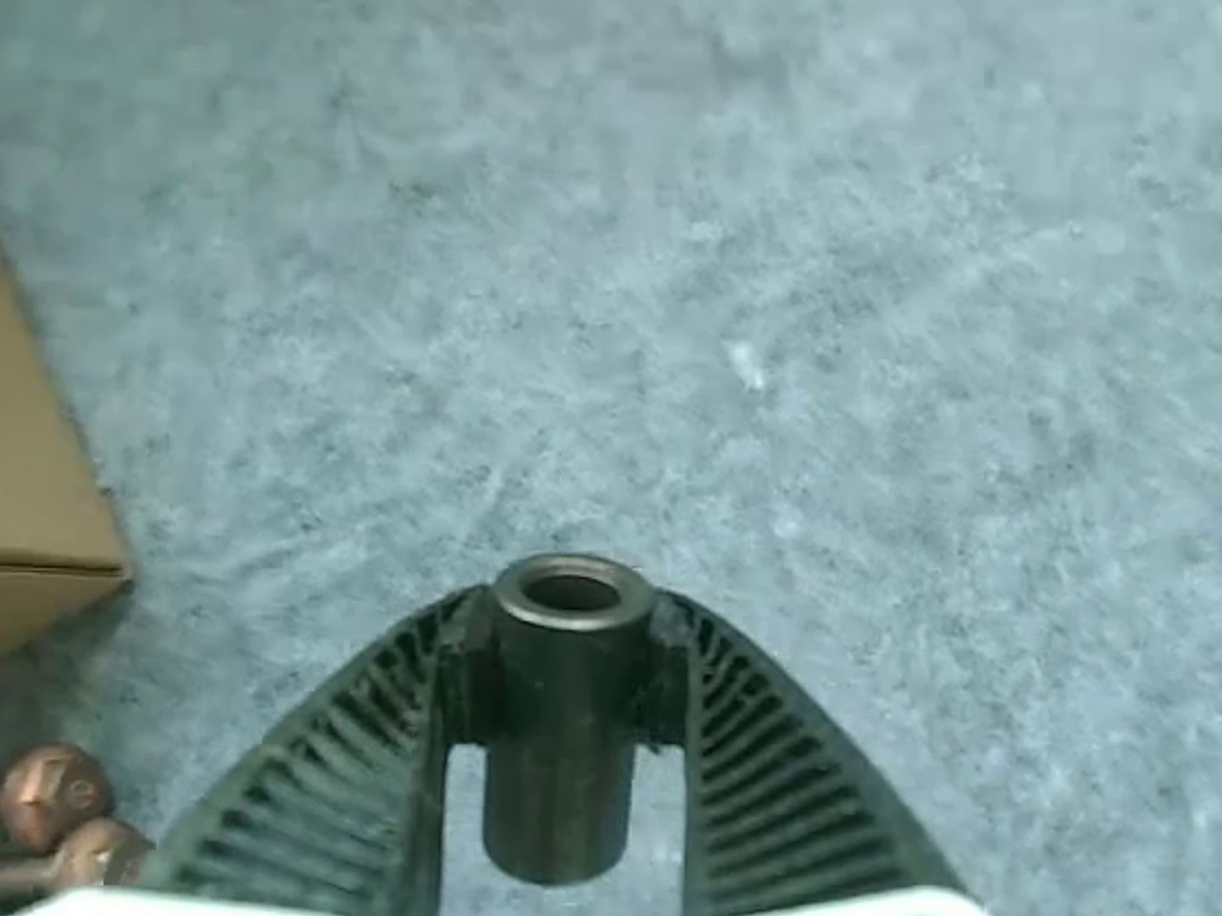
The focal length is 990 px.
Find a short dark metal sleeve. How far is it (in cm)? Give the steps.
Position in the image: (560, 795)
Edges: (566, 882), (573, 556)
Span in the image = √((573 − 566)² + (882 − 556)²) = 326 px
Actual span ≈ 3.8 cm
Distance = focal length × actual span / span in the image = 990 × 3.8 / 326 = 11.5 cm
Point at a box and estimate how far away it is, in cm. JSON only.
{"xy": [7, 542], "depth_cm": 18.0}
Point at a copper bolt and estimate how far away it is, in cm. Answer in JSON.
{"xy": [104, 855], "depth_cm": 18.7}
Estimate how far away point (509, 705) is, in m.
0.112
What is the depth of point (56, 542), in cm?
19.2
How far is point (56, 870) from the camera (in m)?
0.188
